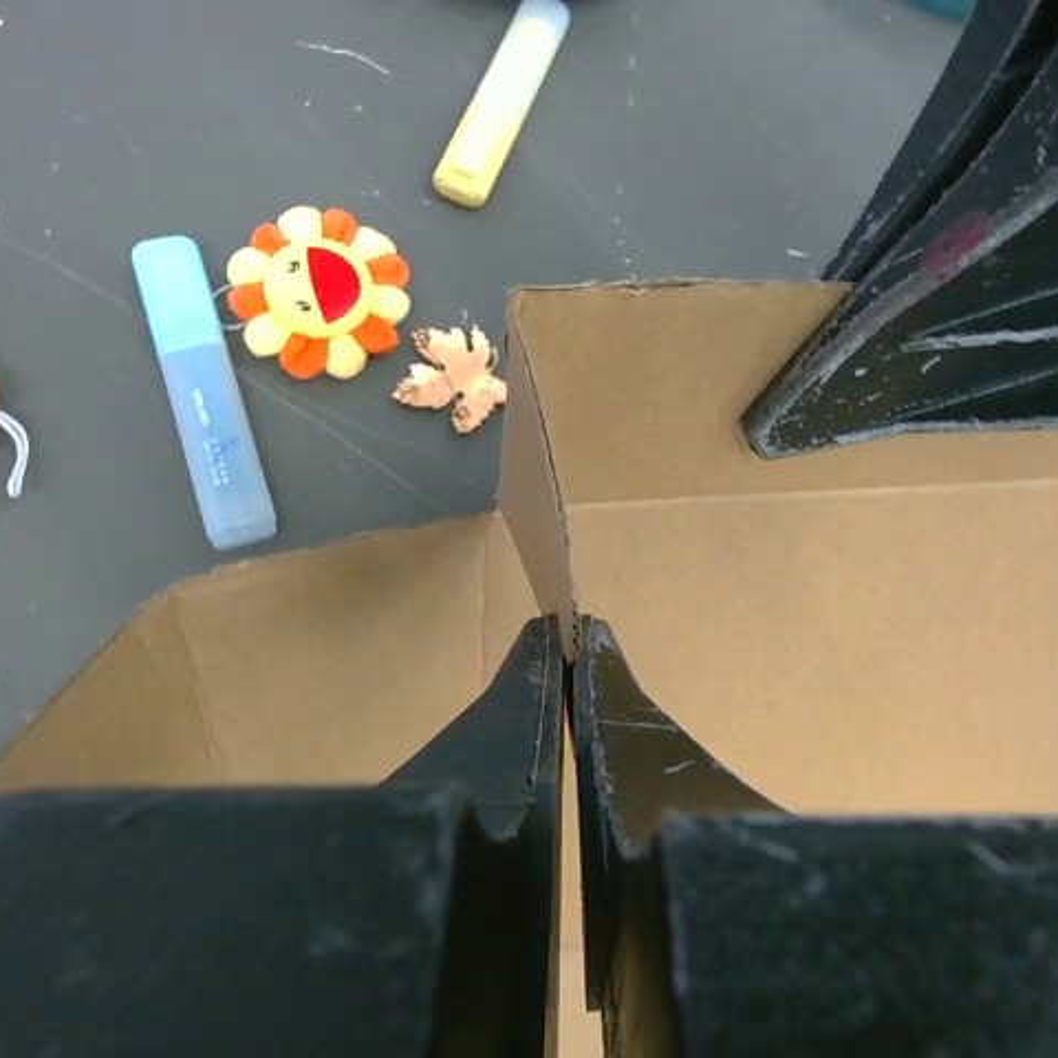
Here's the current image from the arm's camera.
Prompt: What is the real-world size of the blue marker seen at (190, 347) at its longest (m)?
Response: Lengthwise, the blue marker seen at (190, 347) comes in at around 0.118 m.

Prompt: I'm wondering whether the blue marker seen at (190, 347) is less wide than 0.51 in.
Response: no

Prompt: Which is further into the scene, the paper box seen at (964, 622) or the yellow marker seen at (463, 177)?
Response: Out of the paper box seen at (964, 622) and the yellow marker seen at (463, 177), the one further from the camera is the yellow marker.

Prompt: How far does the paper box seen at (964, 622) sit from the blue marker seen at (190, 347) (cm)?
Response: A straight line from the blue marker seen at (190, 347) to the paper box seen at (964, 622) would be 26.6 cm long.

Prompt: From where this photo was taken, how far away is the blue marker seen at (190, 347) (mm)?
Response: The blue marker seen at (190, 347) is at a depth of 304 mm.

